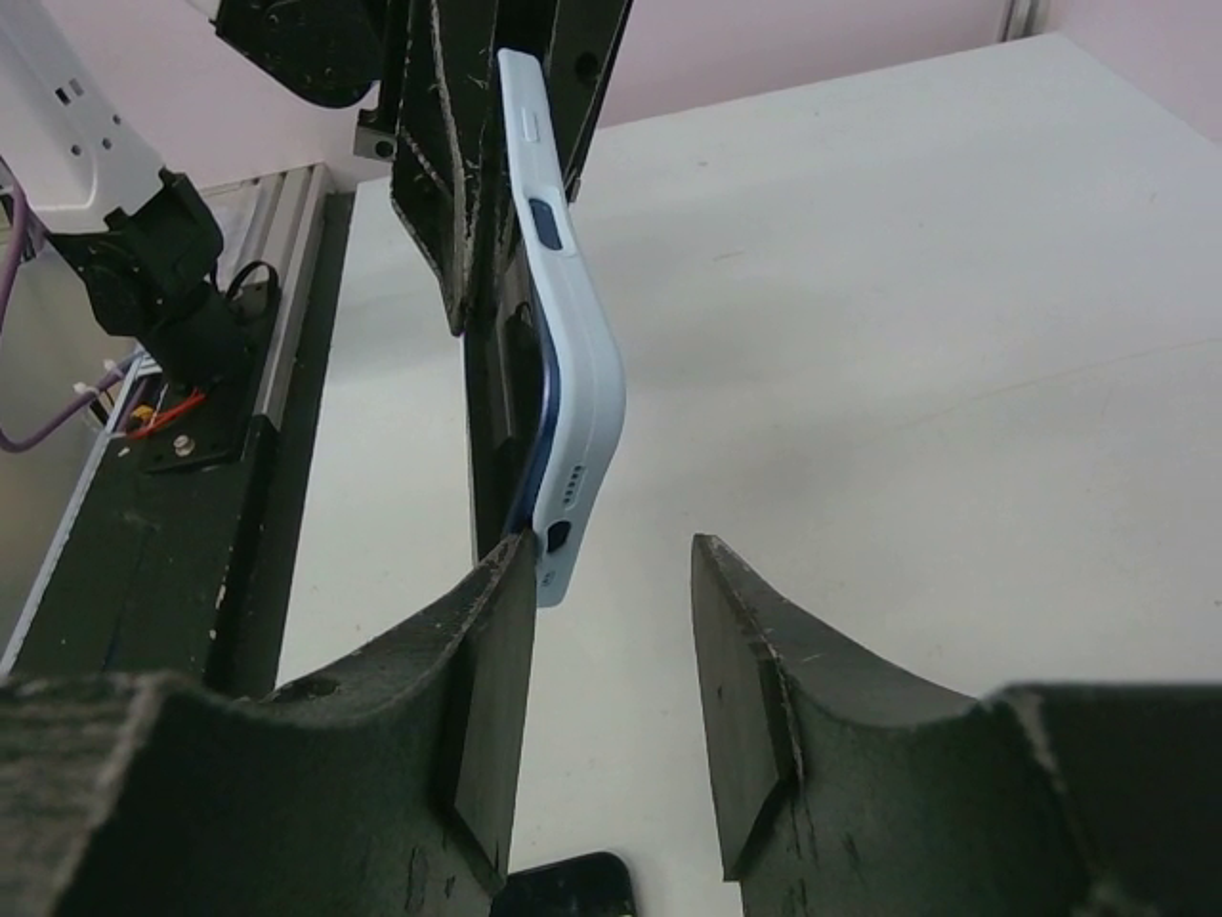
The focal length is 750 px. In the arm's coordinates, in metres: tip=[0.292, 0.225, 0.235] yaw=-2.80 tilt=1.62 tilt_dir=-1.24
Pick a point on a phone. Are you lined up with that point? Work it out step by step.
Phone: at (579, 430)
Spot straight below the gripper: (613, 547)
Offset right in the picture ≈ -0.001 m
Offset up in the picture ≈ 0.005 m
Picture right, in the arm's axes = (cos(yaw), sin(yaw)) = (cos(-2.80), sin(-2.80)) = (-0.942, -0.335)
Picture up, in the arm's axes = (-sin(yaw), cos(yaw)) = (0.335, -0.942)
Move = offset right × picture right + offset up × picture up = -0.001 × (-0.942, -0.335) + 0.005 × (0.335, -0.942) = (0.003, -0.004) m
Goal = tip + move = (0.292, 0.225) + (0.003, -0.004) = (0.295, 0.221) m
Length of the move = √(0.003² + (-0.004)²) = 0.005 m
Lined up (within 0.02 m)? 0.005 < 0.02, so yes
